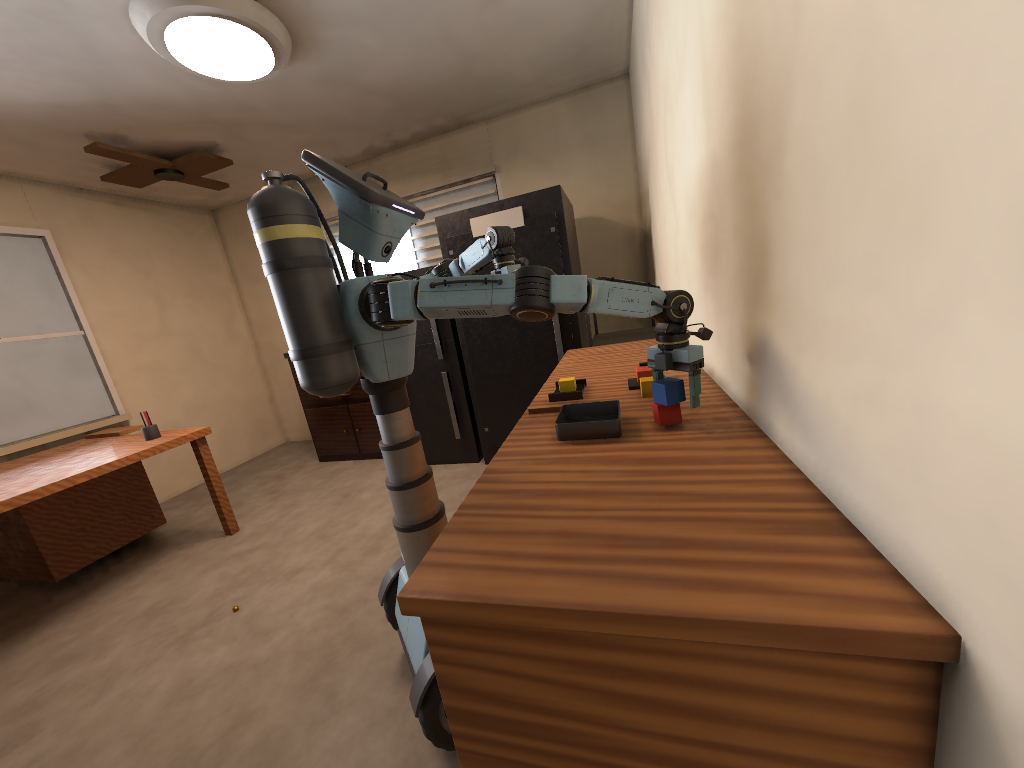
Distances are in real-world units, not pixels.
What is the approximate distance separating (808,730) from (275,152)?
13.650ft

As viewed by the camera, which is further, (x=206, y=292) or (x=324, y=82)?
(x=206, y=292)

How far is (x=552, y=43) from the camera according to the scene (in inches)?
92.20

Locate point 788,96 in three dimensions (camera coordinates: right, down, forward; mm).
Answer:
(379, -394, 519)

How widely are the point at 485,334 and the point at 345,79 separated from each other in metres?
1.78

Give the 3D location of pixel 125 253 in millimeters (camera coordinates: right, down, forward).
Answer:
(-3405, -1150, 3331)

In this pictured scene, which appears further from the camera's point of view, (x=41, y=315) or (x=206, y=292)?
(x=206, y=292)

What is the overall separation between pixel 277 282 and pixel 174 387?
151.20 inches

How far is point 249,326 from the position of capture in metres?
4.36

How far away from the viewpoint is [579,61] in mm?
2579

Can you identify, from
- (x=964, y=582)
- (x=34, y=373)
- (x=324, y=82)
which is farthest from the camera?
(x=34, y=373)

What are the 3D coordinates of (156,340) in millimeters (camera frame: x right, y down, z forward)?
(-3276, -401, 3484)

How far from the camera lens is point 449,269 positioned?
131.7cm

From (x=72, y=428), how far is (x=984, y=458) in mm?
4510

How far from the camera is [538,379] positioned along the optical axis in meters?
2.67

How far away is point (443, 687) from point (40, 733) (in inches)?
79.09

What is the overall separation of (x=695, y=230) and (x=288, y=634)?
87.92 inches

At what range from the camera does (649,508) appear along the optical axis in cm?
57.9

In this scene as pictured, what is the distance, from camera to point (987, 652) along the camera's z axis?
0.30 metres

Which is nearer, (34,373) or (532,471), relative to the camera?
(532,471)

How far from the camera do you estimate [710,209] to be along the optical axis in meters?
0.98

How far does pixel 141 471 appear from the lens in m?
2.66

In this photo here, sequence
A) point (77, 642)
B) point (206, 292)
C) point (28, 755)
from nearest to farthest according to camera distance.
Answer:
point (28, 755), point (77, 642), point (206, 292)
